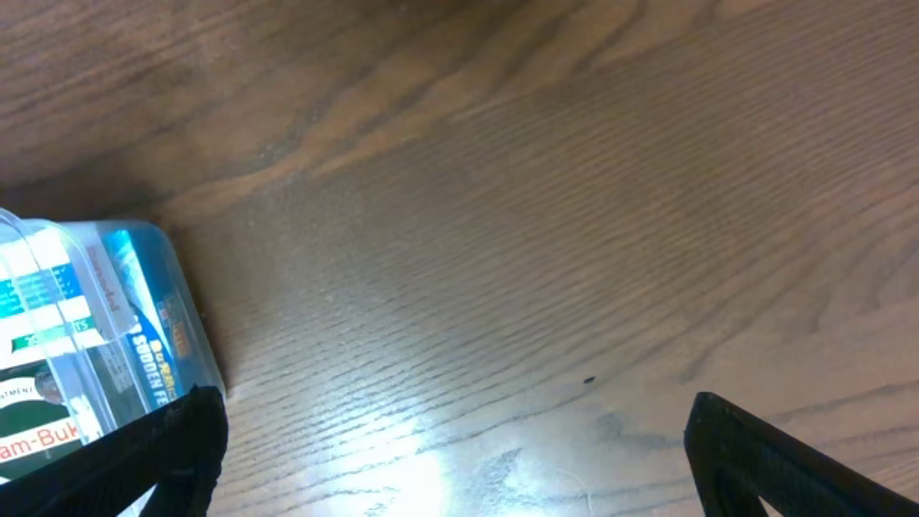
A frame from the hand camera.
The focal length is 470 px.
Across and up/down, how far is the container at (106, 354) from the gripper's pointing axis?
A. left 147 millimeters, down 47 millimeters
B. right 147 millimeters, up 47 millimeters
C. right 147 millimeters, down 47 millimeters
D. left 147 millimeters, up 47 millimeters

A

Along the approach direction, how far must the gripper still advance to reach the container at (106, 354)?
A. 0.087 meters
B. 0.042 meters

A

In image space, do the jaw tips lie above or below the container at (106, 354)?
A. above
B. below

B

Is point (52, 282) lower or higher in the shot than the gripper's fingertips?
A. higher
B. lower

A

